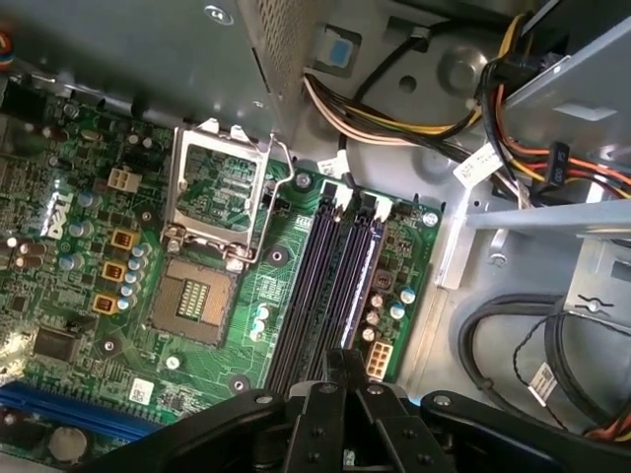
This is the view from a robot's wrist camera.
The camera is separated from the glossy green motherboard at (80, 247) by 21.4 cm.
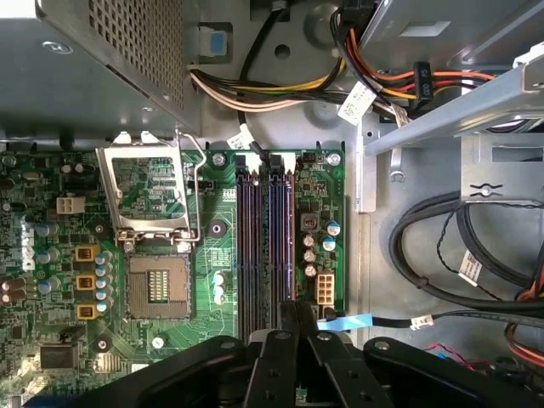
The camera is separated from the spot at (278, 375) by 8.7 cm.
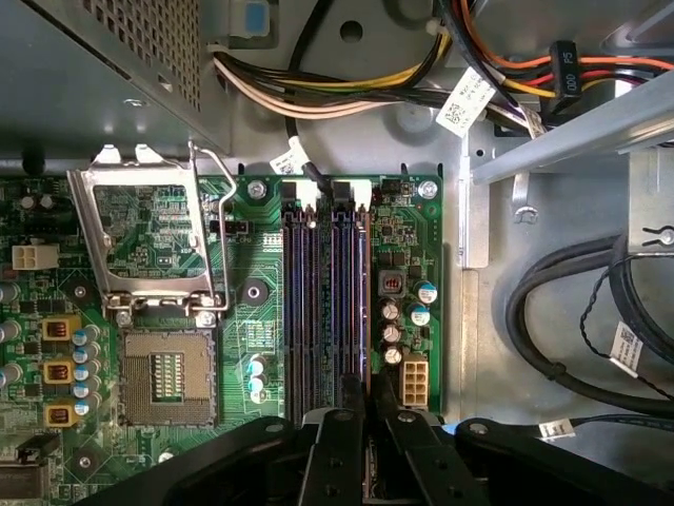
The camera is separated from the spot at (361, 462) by 8.8 cm.
